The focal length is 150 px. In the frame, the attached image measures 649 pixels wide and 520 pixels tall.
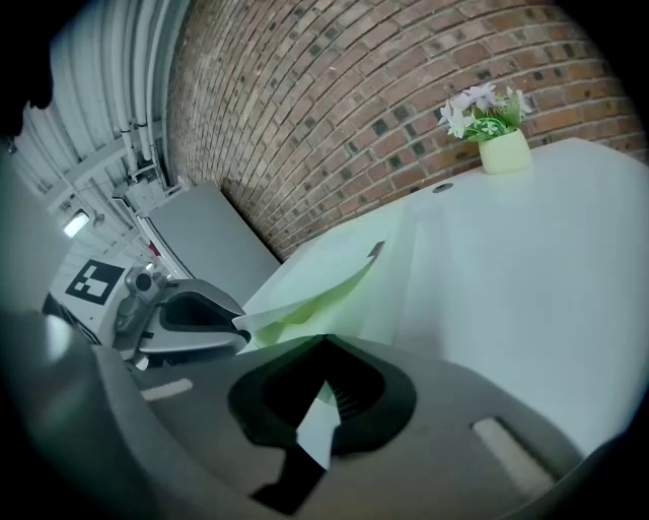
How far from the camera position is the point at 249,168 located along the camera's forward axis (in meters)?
0.726

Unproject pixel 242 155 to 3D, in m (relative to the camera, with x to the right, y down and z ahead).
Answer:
(-0.437, -0.565, 0.687)

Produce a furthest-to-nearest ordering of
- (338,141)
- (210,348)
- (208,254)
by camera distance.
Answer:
(208,254) → (338,141) → (210,348)

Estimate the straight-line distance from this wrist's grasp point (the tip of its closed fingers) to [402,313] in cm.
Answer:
11.5

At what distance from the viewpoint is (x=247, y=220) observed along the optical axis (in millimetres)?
1094

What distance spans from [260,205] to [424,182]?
87.4 cm

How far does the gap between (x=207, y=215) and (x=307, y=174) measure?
70.9 centimetres

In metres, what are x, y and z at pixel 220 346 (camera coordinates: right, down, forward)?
(-0.083, 0.071, 0.101)

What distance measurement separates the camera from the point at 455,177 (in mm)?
315

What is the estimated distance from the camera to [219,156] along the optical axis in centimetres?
77.0

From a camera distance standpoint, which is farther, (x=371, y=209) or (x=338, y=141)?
(x=371, y=209)

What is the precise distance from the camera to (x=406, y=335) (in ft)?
0.456

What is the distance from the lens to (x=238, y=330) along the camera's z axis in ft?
0.385

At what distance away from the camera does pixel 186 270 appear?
0.693 meters

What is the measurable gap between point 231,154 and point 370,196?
2.710 ft

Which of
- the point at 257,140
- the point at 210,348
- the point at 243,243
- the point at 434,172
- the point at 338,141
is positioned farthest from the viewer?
the point at 243,243

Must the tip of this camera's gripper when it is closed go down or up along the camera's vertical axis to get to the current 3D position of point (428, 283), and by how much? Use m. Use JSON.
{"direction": "up", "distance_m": 0.023}

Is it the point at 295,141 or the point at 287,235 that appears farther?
the point at 287,235

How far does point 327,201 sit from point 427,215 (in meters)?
0.453

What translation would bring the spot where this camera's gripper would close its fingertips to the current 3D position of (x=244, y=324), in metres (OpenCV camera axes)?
(-0.062, 0.004, 0.014)

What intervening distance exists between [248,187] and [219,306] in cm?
92.5

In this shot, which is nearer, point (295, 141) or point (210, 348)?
point (210, 348)

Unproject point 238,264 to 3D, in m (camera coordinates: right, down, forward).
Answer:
(-0.538, 0.030, 0.908)

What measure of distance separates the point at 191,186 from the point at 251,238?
3.417 ft

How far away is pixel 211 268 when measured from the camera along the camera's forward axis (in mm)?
791

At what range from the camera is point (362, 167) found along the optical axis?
0.479m

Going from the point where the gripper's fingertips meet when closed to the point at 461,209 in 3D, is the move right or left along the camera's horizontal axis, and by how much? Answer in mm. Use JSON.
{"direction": "right", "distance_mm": 259}
